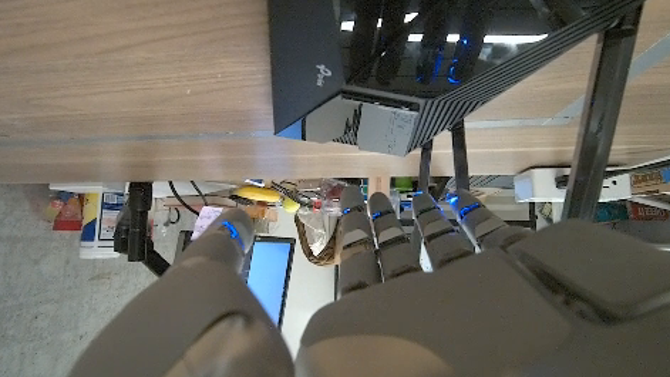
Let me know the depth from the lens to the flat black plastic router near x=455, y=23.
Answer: 5.1 inches.
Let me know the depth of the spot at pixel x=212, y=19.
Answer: 6.7 inches.
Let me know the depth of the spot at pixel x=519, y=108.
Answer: 10.8 inches.
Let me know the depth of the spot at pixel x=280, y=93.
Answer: 7.9 inches.
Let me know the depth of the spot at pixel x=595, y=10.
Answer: 4.5 inches.
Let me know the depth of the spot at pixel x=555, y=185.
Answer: 19.2 inches.
